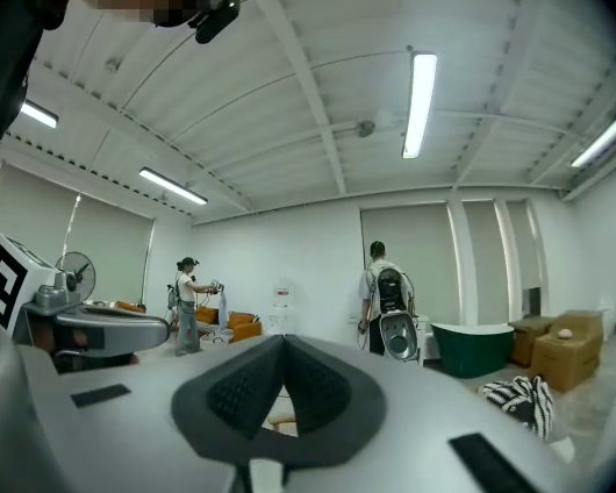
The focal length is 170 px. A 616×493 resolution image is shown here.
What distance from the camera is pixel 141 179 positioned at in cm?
214.5

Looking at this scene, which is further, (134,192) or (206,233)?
(206,233)

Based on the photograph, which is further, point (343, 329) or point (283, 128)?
point (343, 329)

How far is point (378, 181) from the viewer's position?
8.554 ft

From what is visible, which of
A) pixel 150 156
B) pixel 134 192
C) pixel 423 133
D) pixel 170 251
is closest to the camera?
pixel 423 133

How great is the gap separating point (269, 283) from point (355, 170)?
2.290 meters

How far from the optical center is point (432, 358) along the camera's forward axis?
1.960 meters

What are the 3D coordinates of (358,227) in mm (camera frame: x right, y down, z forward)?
(810, -307, 2774)

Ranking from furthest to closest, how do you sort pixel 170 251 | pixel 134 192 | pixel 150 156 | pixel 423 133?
pixel 170 251
pixel 134 192
pixel 150 156
pixel 423 133

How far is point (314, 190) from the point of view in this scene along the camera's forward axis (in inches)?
115.77

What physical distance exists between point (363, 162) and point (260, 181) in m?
1.568

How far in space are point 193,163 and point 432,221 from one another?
367.4 cm

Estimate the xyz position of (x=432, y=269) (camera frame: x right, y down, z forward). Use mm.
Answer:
(1892, 326, 2382)

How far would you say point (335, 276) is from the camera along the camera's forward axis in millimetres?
2700

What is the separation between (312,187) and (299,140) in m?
1.061

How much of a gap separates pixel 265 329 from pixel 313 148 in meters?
2.890

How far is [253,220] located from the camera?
3386 mm

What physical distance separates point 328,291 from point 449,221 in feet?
7.344

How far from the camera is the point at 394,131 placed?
1.699 metres

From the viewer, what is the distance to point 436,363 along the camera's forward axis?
188.0 cm

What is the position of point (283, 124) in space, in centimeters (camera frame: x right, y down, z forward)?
(-23.8, -129.8, 164.5)

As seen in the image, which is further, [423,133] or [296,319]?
[296,319]

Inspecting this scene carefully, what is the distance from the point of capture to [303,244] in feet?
9.728
